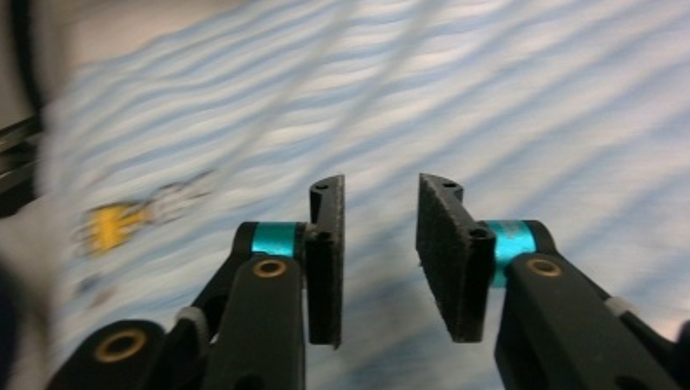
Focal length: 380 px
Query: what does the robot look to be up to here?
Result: It looks like it's handling or about to grasp the striped cloth, though nothing is between the jaws yet.
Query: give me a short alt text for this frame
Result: Open black gripper over striped cloth
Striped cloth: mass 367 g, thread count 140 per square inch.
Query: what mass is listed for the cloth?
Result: 367 g
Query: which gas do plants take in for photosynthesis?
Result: Carbon dioxide
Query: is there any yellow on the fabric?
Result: Yes, there's a yellow patch on the left side.
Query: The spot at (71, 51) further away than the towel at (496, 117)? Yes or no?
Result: Yes
